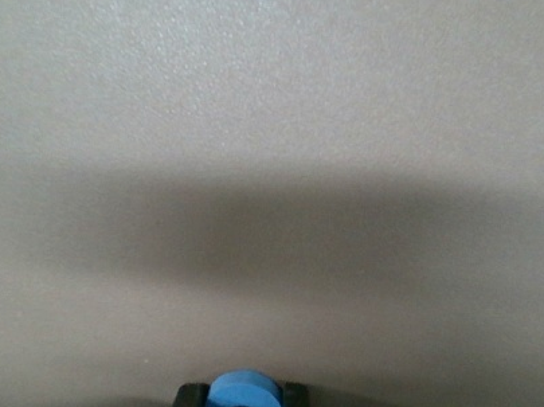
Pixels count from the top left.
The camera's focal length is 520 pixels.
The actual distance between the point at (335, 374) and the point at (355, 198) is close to 5 centimeters.
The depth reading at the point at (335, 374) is 16 centimeters.
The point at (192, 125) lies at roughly 15 centimeters from the camera.
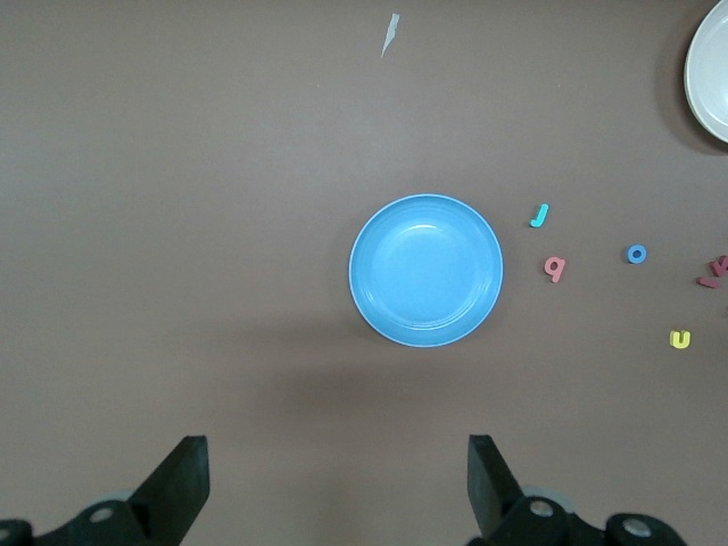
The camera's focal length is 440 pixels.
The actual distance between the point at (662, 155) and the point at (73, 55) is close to 77 centimeters.
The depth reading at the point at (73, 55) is 55 centimeters.
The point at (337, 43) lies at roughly 55 centimeters from the camera.
